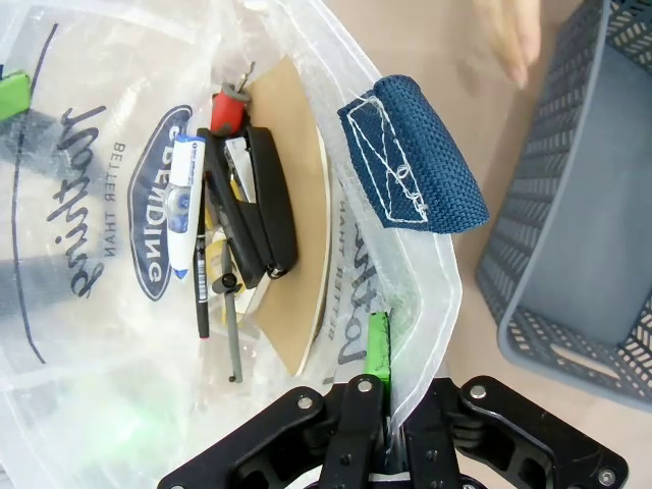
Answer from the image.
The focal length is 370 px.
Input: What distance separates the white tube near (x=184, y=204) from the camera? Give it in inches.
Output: 7.3 inches.
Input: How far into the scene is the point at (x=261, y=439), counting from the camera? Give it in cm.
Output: 8.4 centimeters.
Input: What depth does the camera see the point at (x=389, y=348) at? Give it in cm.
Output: 12.0 centimeters.
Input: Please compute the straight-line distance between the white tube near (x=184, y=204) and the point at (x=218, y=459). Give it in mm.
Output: 141 millimeters.
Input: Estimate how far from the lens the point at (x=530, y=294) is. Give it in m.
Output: 0.295 meters.
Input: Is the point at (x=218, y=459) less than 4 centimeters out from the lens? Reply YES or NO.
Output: NO.
